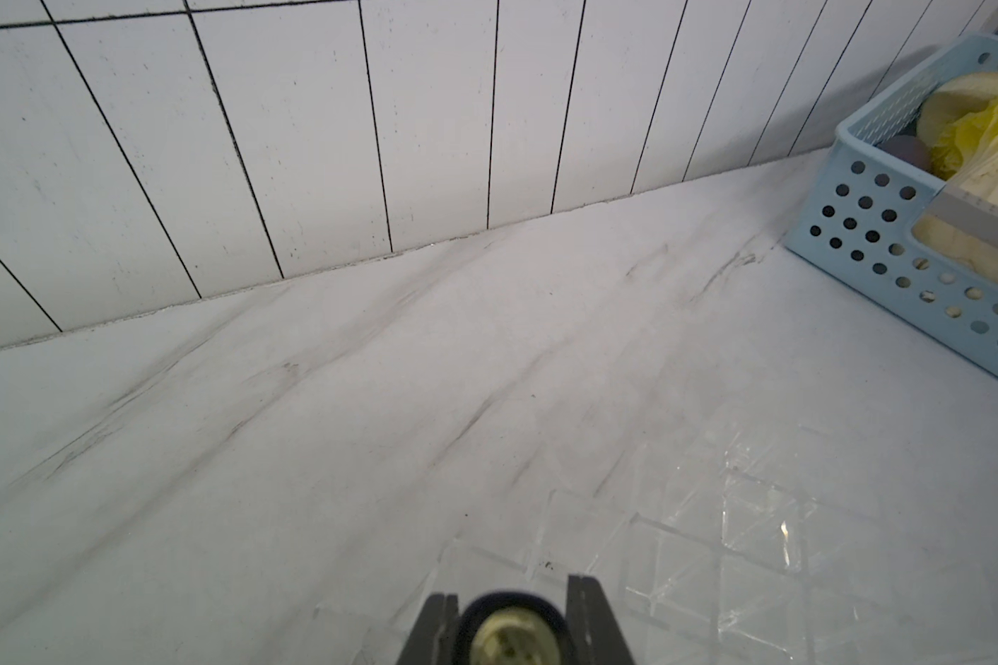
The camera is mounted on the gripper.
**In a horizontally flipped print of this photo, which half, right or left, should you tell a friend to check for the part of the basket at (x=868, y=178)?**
Left.

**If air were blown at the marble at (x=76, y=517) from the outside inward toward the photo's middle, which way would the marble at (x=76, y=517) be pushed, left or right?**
Right.

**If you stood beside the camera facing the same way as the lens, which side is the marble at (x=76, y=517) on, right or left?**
Left.

